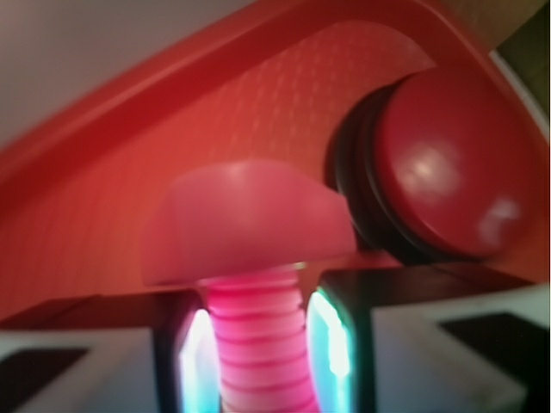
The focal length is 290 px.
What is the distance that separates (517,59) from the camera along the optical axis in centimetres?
15.4

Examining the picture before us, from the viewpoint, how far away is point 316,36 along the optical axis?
0.457 feet

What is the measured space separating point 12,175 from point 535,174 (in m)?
0.206

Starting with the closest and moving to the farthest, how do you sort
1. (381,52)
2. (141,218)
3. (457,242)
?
(457,242)
(141,218)
(381,52)

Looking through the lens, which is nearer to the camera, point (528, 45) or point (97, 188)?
point (97, 188)

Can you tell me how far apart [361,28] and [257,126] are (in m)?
0.081

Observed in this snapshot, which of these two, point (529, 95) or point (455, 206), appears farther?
point (529, 95)

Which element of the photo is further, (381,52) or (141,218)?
(381,52)

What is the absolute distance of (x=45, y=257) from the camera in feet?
0.354

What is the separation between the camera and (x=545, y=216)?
0.456 ft

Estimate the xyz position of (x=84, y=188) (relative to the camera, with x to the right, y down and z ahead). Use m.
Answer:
(-0.073, -0.009, 0.114)

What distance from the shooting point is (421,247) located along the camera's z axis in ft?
0.318

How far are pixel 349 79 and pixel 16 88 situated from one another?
147 millimetres

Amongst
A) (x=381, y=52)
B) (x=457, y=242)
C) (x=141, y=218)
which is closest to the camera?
(x=457, y=242)

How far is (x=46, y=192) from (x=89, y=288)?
4.3 cm

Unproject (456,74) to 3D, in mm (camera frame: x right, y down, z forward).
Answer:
(77, -54, 106)

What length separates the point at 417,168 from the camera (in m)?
0.094

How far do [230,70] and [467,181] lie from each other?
0.347 ft

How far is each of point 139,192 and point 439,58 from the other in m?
0.165

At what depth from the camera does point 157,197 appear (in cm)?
11.7

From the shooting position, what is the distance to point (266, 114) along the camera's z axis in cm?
12.8

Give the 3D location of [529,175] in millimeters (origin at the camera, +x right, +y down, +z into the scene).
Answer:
(103, -14, 100)

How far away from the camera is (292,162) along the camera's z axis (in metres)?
0.126
